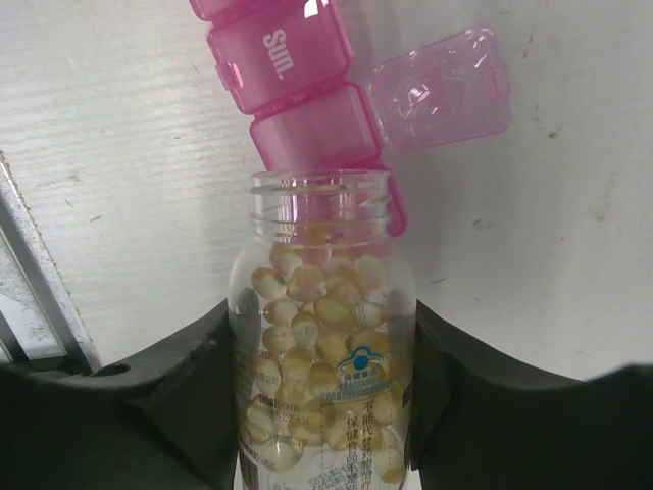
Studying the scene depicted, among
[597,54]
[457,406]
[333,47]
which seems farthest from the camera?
[597,54]

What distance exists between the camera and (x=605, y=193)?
0.157 meters

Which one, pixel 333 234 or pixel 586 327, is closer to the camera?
pixel 333 234

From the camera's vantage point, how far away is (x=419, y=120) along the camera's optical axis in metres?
0.123

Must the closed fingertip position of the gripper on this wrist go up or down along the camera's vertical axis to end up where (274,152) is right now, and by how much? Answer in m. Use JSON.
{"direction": "up", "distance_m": 0.049}

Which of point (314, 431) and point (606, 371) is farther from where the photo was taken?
point (606, 371)

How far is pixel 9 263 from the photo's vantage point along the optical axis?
0.175 metres

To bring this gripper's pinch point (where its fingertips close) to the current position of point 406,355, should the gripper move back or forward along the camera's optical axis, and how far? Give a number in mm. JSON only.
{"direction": "back", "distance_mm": 47}

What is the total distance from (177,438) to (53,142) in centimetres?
13.5

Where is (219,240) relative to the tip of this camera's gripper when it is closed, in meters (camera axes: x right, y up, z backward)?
(-0.044, 0.021, -0.018)

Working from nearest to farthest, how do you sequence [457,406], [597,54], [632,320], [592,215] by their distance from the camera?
1. [457,406]
2. [597,54]
3. [592,215]
4. [632,320]

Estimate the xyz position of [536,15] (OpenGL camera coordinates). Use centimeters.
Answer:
(7.0, 7.8, -13.3)

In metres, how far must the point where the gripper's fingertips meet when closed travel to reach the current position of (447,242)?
0.058

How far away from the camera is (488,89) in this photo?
0.427ft

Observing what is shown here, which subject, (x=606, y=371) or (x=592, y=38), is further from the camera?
(x=606, y=371)

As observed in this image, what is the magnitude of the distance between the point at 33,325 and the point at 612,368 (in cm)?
28.1

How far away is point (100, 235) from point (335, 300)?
12.6 cm

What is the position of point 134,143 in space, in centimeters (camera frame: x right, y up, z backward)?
(-7.4, 4.0, -15.1)

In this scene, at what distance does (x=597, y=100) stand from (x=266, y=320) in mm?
142

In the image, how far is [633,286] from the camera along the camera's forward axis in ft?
0.571

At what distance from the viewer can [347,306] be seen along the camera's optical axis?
0.292ft

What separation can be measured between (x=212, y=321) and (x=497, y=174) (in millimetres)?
119

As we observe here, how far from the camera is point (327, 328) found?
0.089 meters

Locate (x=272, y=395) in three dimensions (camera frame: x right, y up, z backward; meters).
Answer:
(-0.013, -0.034, -0.091)

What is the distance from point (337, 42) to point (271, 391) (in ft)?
0.322

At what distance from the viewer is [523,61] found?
0.138 m

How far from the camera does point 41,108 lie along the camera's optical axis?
0.479ft
